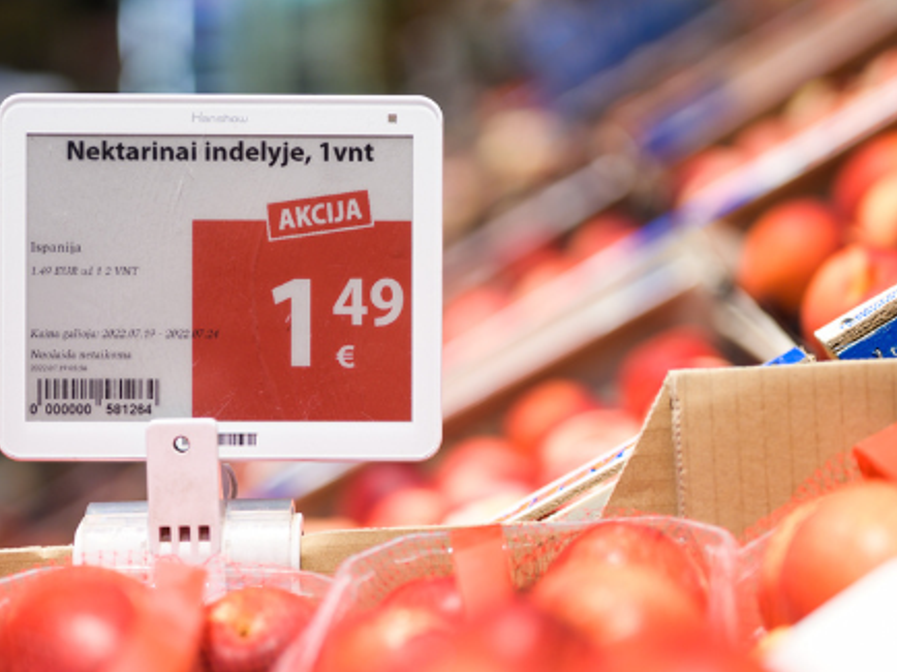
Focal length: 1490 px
How far does the electronic price tag seen at (215,294) sit from the white label holder clip seen at (189,509) (meters)? Number only. 0.065
Depth to the electronic price tag seen at (215,294), please. (in meters) Number only. 0.445
Can you tell if the white label holder clip seen at (189,509) is more than 0.24m away from the camera? Reply YES or NO. YES
Work out how far the point at (236,433) is from the point at (174,501). (in meters) Number only. 0.027
Determine the distance from the point at (91,129) to the point at (226,234). (in meters) Number only. 0.052
